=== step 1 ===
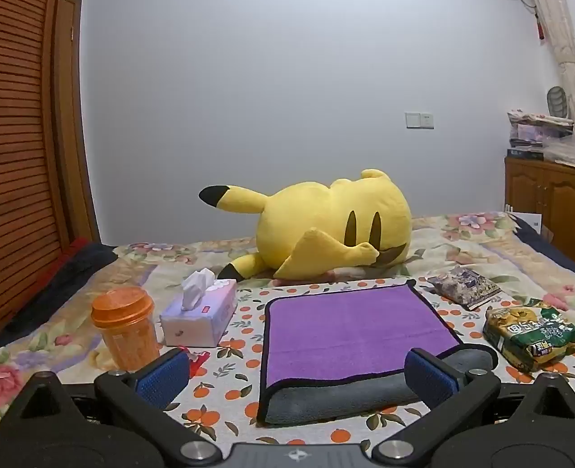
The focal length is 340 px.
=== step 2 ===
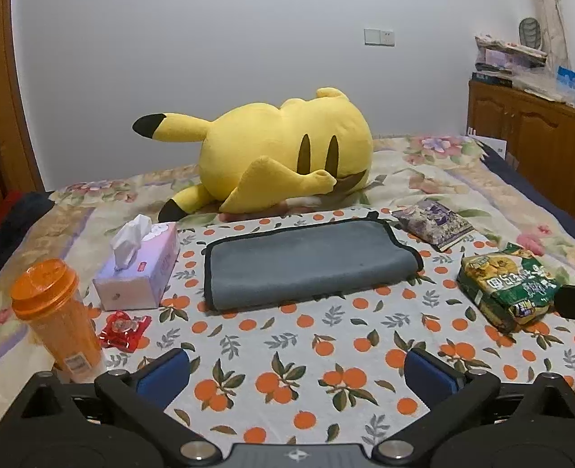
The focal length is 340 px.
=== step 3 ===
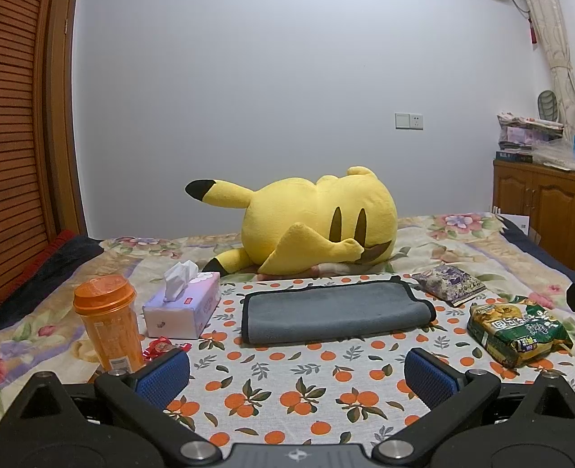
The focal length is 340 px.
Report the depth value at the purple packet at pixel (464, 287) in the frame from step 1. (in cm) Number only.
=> 56.1
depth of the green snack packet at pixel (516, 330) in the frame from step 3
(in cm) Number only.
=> 37.1
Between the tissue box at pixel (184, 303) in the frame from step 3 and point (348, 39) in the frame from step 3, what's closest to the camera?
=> tissue box at pixel (184, 303) in the frame from step 3
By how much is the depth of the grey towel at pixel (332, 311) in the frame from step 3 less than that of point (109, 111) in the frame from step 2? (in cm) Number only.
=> 99.2
